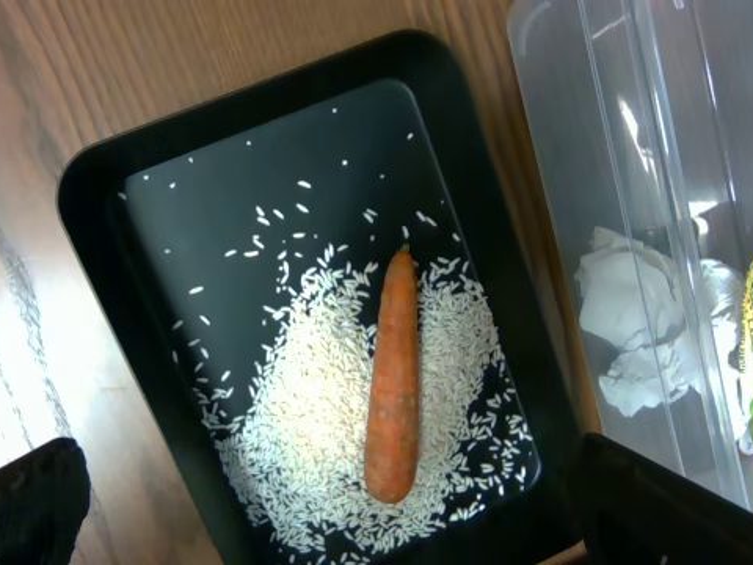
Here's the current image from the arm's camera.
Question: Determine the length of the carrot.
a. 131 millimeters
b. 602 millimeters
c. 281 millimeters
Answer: a

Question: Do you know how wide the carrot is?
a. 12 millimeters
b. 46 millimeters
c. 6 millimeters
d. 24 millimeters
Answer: d

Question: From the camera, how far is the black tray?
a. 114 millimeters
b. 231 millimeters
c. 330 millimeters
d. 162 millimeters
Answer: b

